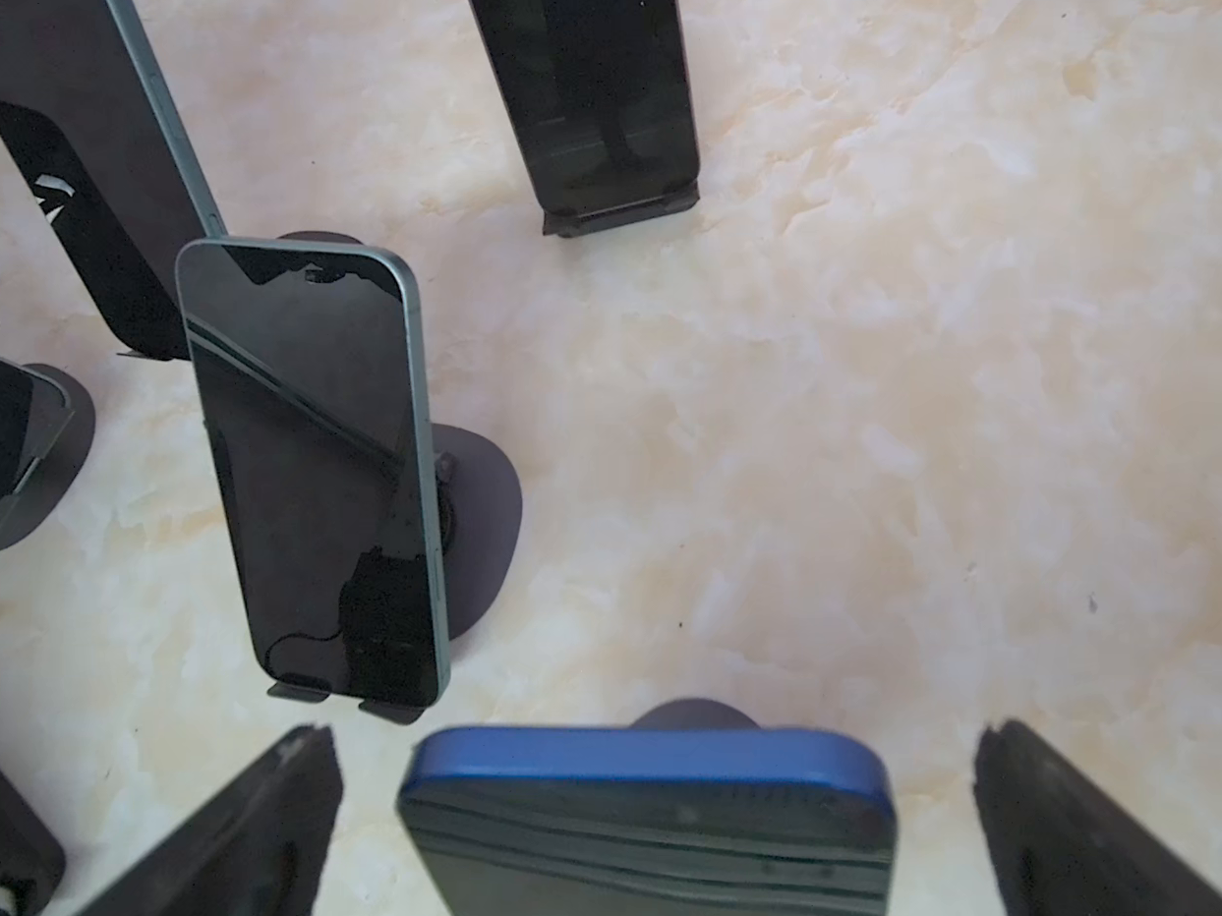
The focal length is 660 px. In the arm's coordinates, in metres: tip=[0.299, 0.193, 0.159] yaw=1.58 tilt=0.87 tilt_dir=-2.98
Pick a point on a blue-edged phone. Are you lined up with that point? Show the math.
Blue-edged phone: at (648, 825)
Spot straight below the gripper: (645, 763)
Offset right in the picture: about 0.001 m
Offset up in the picture: about -0.006 m
Picture right, in the arm's axes = (cos(yaw), sin(yaw)) = (cos(1.58), sin(1.58)) = (-0.009, 1.000)
Picture up, in the arm's axes = (-sin(yaw), cos(yaw)) = (-1.000, -0.009)
Move = offset right * picture right + offset up * picture up = 0.001 * (-0.009, 1.000) + (-0.006) * (-1.000, -0.009) = (0.006, 0.001) m
Goal = tip + move = (0.299, 0.193) + (0.006, 0.001) = (0.305, 0.194) m
Distance to move = sqrt(0.006^2 + 0.001^2) = 0.006 m
Lined up (within 0.02 m)? 0.006 < 0.02, so yes
